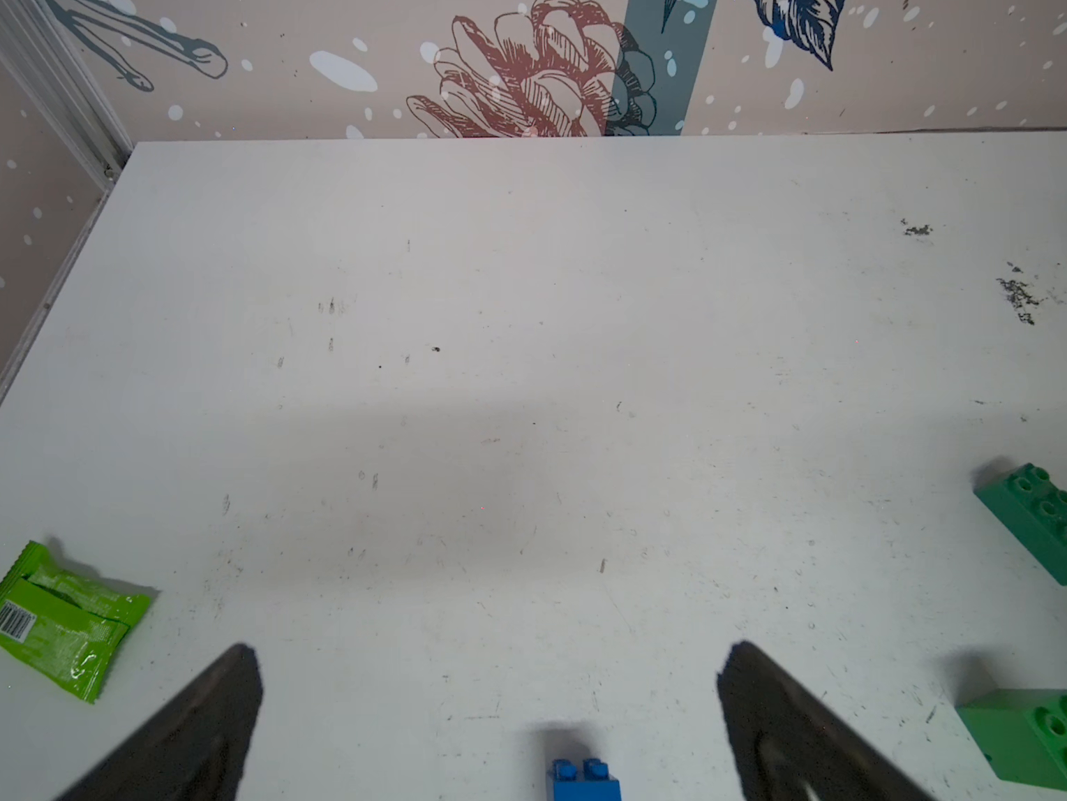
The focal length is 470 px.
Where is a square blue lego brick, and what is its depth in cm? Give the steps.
Location: (590, 798)
Endpoints: (553, 792), (620, 792)
Apparent size = 620 − 553 = 67 px
Physical size ≈ 3.1 cm
Depth = focal length × physical size / apparent size = 470 × 3.1 / 67 = 21.7 cm
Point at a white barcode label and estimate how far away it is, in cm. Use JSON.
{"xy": [12, 621], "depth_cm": 26.5}
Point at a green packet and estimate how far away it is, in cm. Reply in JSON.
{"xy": [54, 618], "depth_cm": 26.6}
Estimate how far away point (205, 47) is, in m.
0.455
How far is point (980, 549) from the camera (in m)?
0.304
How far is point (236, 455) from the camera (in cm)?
33.0
